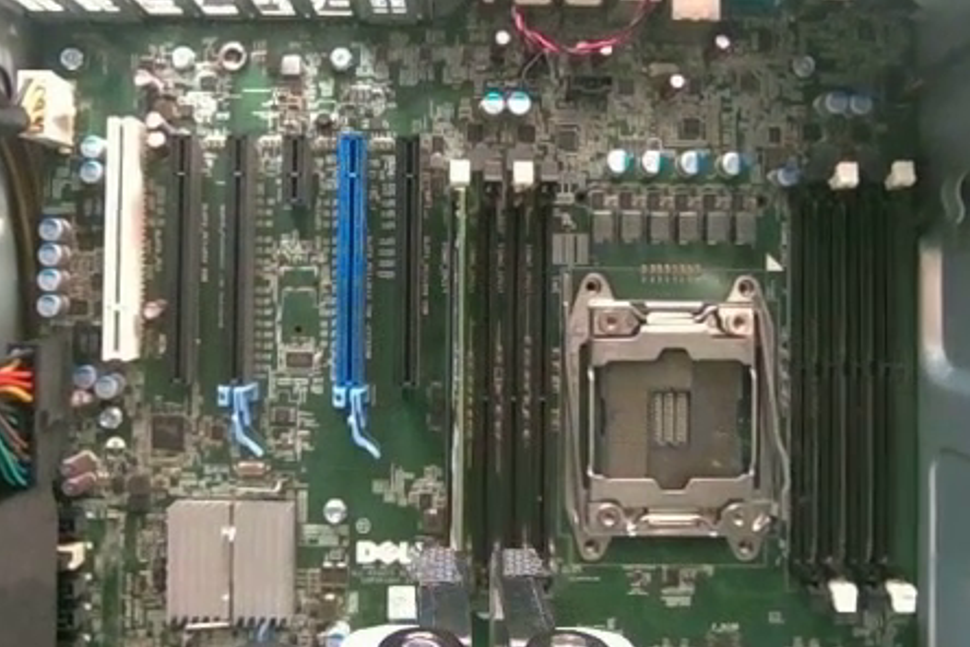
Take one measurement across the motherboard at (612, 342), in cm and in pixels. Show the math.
True size: about 30.5 cm
Opposite edges: (75, 347), (908, 340)
Size in pixels = sqrt((908 - 75)^2 + (347 - 340)^2) = 833 px
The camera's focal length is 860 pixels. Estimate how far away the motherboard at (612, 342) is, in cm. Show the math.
Depth = focal length * true size / size in pixels = 860 * 30.5 / 833 = 31.5 cm
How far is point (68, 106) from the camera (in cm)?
31.2
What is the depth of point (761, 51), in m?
0.32
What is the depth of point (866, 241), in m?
0.32
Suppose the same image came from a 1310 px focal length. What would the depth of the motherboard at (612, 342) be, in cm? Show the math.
Depth = focal length * true size / size in pixels = 1310 * 30.5 / 833 = 48.0 cm
